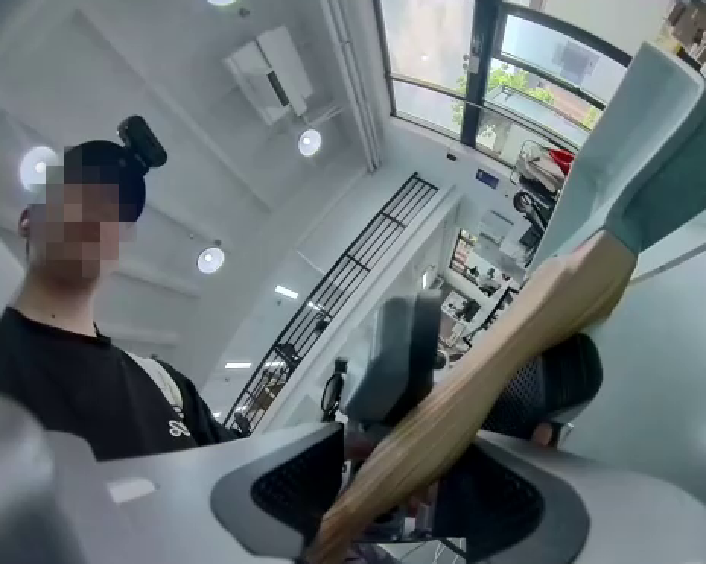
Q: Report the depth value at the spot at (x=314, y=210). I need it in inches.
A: It's roughly 230.8 inches from the lens.
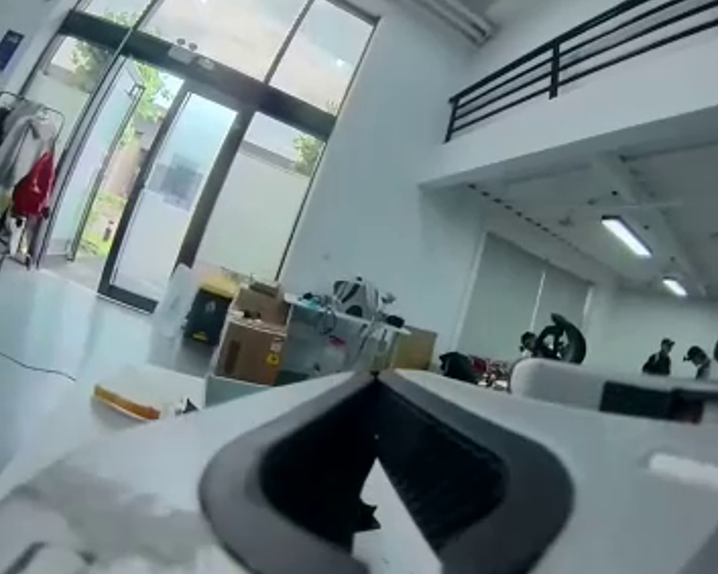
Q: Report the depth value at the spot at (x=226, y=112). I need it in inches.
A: It's roughly 111.2 inches from the lens.
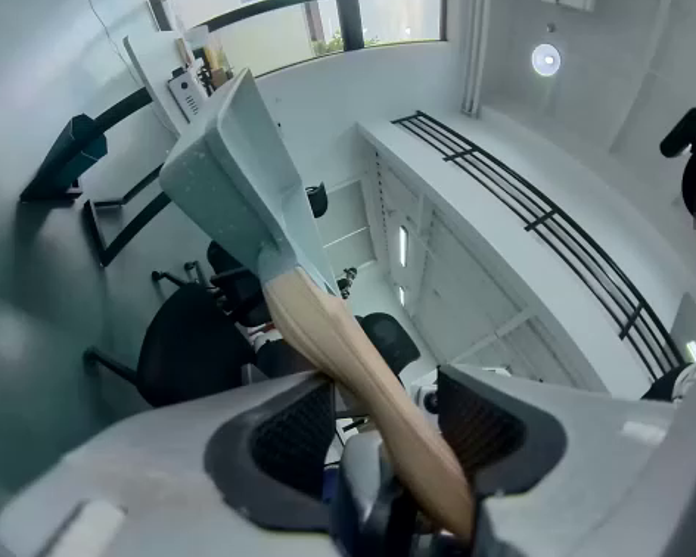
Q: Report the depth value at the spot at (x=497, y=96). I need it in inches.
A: It's roughly 111.7 inches from the lens.
